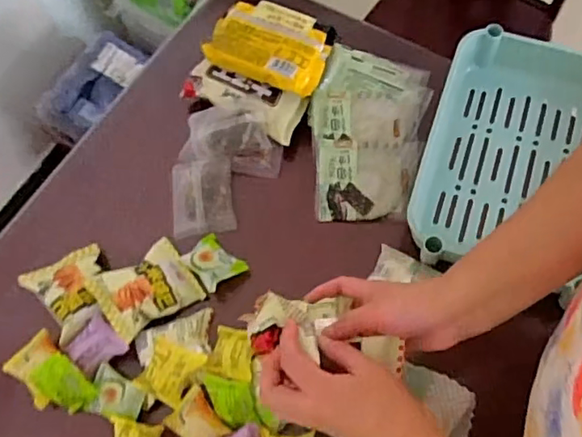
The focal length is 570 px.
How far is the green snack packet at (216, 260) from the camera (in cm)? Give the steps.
Opposite edges: (200, 239), (231, 280)
Real span ≈ 6.5 cm
Span in the image = √((231 - 200)² + (280 - 239)²) = 51 px
Distance = focal length · real span / span in the image = 570 · 6.5 / 51 = 72.6 cm
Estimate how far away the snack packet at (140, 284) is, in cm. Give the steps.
Opposite edges: (104, 315), (188, 266)
Real span ≈ 12.0 cm
Span in the image = √((188 - 104)² + (315 - 266)²) = 97 px
Distance = focal length · real span / span in the image = 570 · 12.0 / 97 = 70.5 cm
